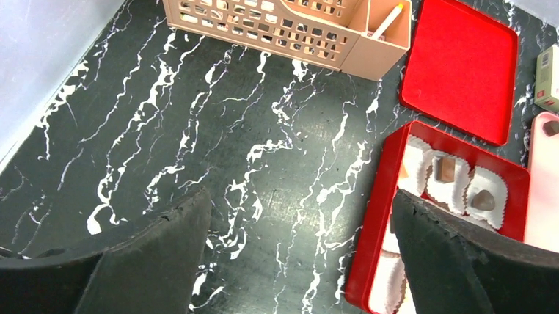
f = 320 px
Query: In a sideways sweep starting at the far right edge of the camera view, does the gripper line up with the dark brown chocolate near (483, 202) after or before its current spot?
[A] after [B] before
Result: B
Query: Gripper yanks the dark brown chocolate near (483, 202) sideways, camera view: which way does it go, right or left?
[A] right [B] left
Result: B
